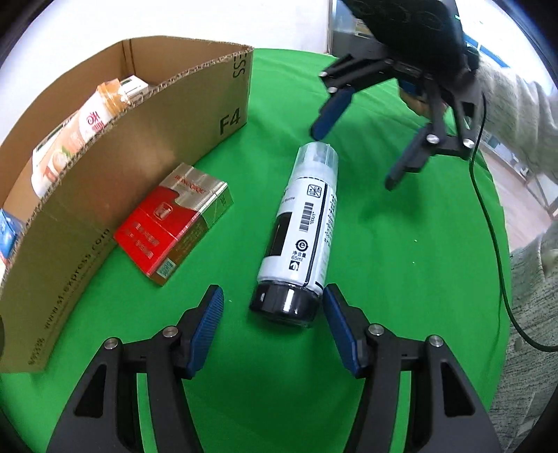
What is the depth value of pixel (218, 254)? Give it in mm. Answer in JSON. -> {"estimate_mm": 154}
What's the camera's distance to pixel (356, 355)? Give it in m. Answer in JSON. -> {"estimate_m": 0.069}
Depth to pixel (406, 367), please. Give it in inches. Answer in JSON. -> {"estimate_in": 2.6}
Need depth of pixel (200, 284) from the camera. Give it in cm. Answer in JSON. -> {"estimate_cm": 14.4}
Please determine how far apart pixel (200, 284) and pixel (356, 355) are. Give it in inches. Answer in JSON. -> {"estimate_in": 4.0}
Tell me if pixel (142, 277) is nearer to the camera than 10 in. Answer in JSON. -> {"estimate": true}
